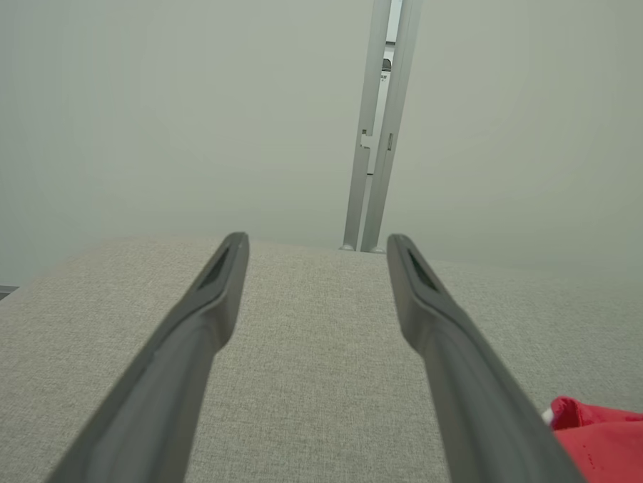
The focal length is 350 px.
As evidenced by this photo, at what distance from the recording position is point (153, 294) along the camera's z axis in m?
0.367

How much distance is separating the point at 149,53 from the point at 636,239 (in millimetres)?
1134

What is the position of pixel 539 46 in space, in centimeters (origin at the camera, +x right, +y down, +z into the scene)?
(41.3, -36.8, 64.7)

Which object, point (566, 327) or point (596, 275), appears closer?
point (566, 327)

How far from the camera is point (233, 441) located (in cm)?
23.5

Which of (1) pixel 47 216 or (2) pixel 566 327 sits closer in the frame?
(2) pixel 566 327

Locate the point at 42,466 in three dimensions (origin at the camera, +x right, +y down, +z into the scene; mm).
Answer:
(-173, 140, 205)

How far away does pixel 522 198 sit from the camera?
2.539ft

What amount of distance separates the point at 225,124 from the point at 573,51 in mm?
691

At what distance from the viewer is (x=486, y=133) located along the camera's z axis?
717 millimetres

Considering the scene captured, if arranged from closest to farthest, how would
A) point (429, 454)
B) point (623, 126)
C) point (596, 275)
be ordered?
point (429, 454) < point (623, 126) < point (596, 275)

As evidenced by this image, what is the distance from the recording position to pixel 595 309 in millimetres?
425

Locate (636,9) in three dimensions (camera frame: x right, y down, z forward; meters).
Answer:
(0.585, -0.429, 0.618)

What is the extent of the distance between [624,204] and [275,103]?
0.792 meters

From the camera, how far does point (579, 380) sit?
30.9 centimetres

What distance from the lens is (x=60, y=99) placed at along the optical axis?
0.661m

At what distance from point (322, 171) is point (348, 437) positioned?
58.1cm

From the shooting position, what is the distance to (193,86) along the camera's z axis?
665mm

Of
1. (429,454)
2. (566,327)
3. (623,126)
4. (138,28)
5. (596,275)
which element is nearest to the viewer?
(429,454)

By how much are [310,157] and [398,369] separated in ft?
1.735

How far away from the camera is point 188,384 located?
0.216 ft

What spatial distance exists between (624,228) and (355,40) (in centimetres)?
73.4
